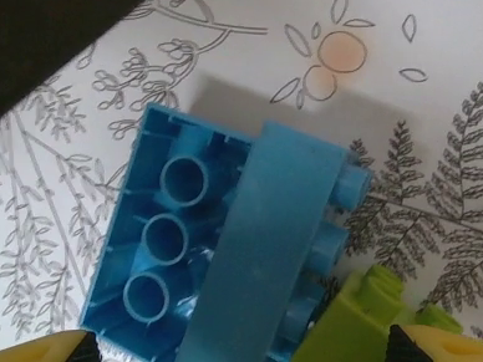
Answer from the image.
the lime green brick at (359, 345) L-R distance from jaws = 2.6 cm to the right
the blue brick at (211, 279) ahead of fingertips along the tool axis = 2.5 cm
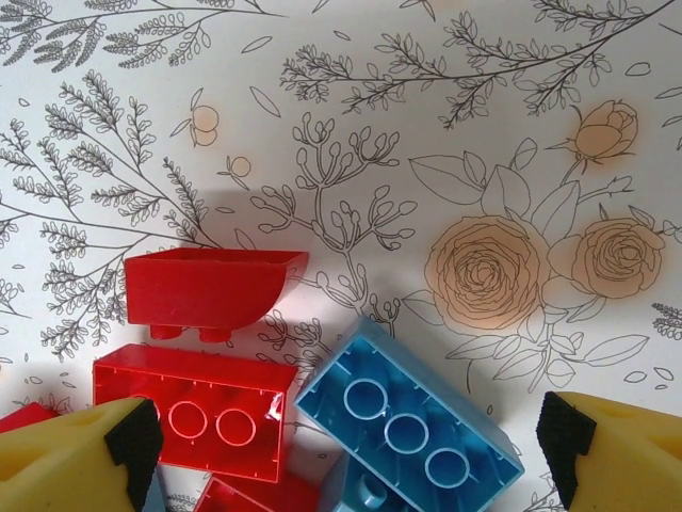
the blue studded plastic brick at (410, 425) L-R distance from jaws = 2.0 cm to the right
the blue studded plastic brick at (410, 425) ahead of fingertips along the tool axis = 2.4 cm
